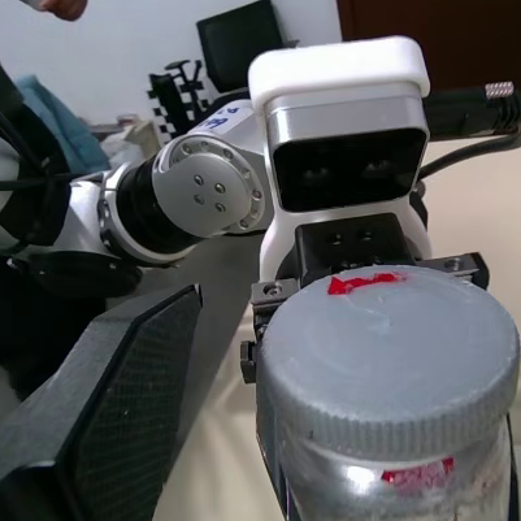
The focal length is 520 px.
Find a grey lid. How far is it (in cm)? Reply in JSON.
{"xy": [398, 370], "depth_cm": 8.1}
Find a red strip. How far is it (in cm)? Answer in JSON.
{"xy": [339, 286], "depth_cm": 10.7}
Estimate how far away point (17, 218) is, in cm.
30.3
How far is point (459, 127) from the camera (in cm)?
16.7
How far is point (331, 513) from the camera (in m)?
0.086
